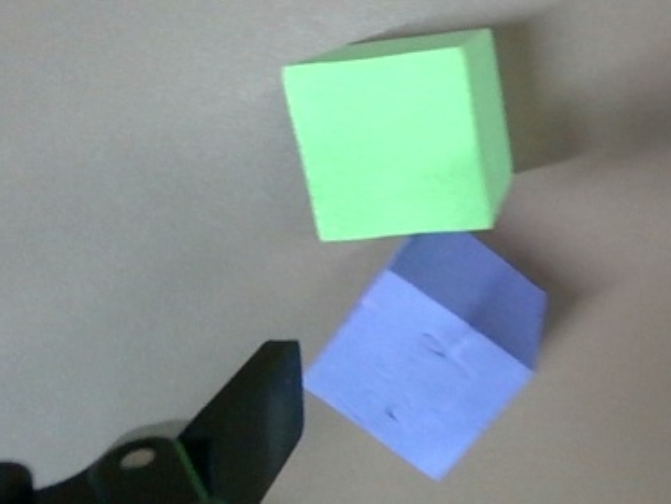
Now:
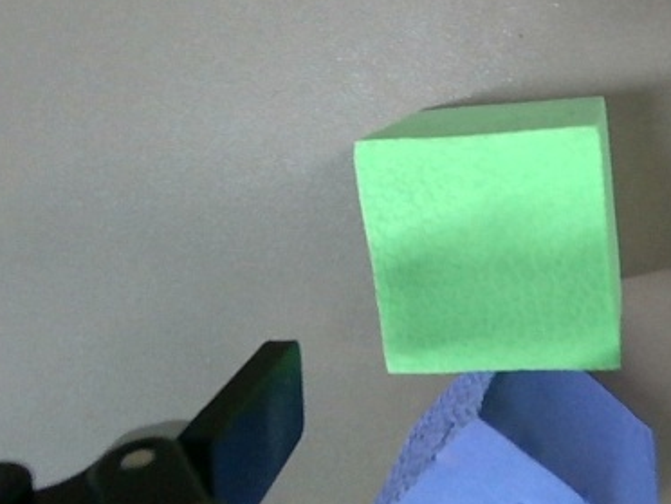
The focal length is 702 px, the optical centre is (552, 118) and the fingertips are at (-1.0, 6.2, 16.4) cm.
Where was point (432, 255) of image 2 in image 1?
[348, 150]
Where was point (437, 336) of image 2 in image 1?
[355, 212]
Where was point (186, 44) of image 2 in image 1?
out of view
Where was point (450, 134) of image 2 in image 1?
[355, 58]
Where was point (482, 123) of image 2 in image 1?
[384, 49]
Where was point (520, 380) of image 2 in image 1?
[428, 248]
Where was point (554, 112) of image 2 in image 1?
[444, 40]
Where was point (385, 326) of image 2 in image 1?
[315, 206]
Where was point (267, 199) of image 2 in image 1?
[226, 123]
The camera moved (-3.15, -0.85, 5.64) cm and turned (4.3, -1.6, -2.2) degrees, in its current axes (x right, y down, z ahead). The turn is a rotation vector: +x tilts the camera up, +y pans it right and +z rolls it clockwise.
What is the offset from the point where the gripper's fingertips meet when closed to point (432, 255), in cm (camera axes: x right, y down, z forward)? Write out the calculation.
Match in image 1: (348, 150)
Lens distortion: small
Without the rotation = (348, 150) rotated by (-4.3, 1.6, 2.2) degrees = (366, 195)
Parallax in x = 366 - 432 = -66 px
Pixels from centre = 366 - 552 = -186 px
Depth = (focal length * move right - pixels from centre * move ahead) / parallax = (702 * (-3.15) - (-186) * 5.64) / (-66) = (-2211.3 - (-1049.04)) / (-66) = -1162.26 / (-66) = 17.6 cm
Right of the camera = (x - centre x) * depth / focal length = (432 - 552) * 17.6 / 702 = -3.0 cm
Down from the camera = (y - centre y) * depth / focal length = (255 - 118) * 17.6 / 702 = 3.4 cm
From the fingertips = (right, down, depth) - fingertips = (-3.0, 3.4, 17.6) - (-1.0, 6.2, 16.4) = (-2.0, -2.8, 1.2) cm
If I closed now, would that point be between the fingertips? no
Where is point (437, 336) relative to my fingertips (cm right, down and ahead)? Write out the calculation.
Match in image 1: (355, 212)
Lens distortion: small
Without the rotation = (355, 212) rotated by (-4.3, 1.6, 2.2) degrees = (369, 258)
Parallax in y = 258 - 336 = -78 px
Pixels from centre = 258 - 118 = 140 px
Depth = (focal length * move down - pixels from centre * move ahead) / parallax = (702 * (-0.85) - 140 * 5.64) / (-78) = (-596.7 - 789.6) / (-78) = -1386.3 / (-78) = 17.8 cm
Right of the camera = (x - centre x) * depth / focal length = (437 - 552) * 17.8 / 702 = -2.9 cm
Down from the camera = (y - centre y) * depth / focal length = (336 - 118) * 17.8 / 702 = 5.5 cm
From the fingertips = (right, down, depth) - fingertips = (-2.9, 5.5, 17.8) - (-1.0, 6.2, 16.4) = (-1.9, -0.7, 1.4) cm
If I closed now, would that point be between the fingertips? maybe
